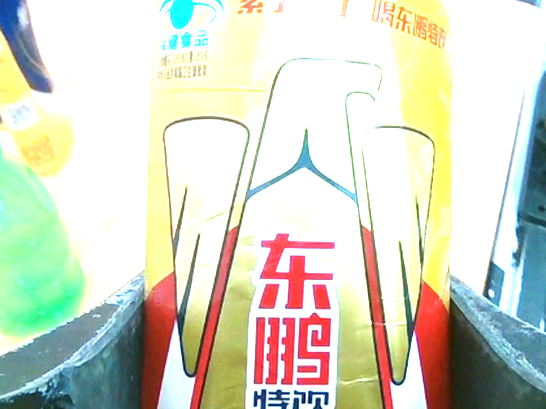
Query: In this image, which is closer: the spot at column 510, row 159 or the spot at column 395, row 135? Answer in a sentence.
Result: In this photo, of the spot at column 510, row 159 and the spot at column 395, row 135, the one closer to the camera is the spot at column 395, row 135.
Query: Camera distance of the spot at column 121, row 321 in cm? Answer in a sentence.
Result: From the lens, the spot at column 121, row 321 is about 10.1 centimetres away.
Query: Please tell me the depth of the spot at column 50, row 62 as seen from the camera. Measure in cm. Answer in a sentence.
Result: The distance between the lens and the spot at column 50, row 62 is 50.2 centimetres.
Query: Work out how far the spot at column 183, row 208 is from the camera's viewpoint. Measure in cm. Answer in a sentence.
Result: The spot at column 183, row 208 sits 9.8 centimetres from the camera.
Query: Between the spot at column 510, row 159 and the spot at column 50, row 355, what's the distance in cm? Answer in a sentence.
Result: The distance of the spot at column 510, row 159 from the spot at column 50, row 355 is about 46.3 centimetres.
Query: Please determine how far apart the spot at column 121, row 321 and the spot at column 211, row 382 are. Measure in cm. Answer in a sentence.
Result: The distance of the spot at column 121, row 321 from the spot at column 211, row 382 is about 2.1 centimetres.
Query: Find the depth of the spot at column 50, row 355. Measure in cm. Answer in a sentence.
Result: The distance from the camera to the spot at column 50, row 355 comes out to 8.7 centimetres.
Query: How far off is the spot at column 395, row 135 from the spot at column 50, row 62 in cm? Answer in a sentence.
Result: Between the spot at column 50, row 62 and the spot at column 395, row 135, the distance is 47.3 centimetres.
